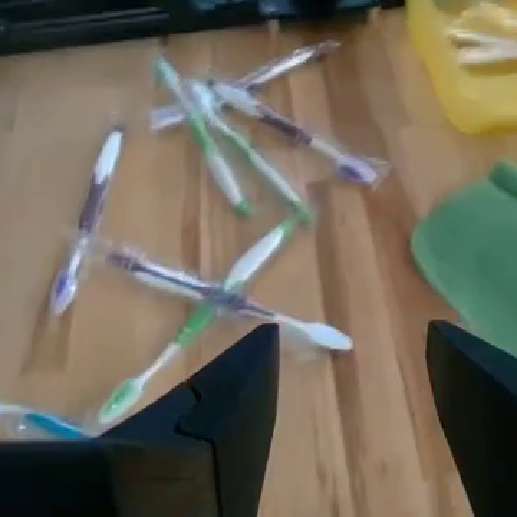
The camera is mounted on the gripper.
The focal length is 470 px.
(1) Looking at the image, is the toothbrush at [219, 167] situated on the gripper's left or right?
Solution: Left, as far as I can tell.
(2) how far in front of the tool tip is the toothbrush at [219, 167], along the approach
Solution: 11.3 in or so.
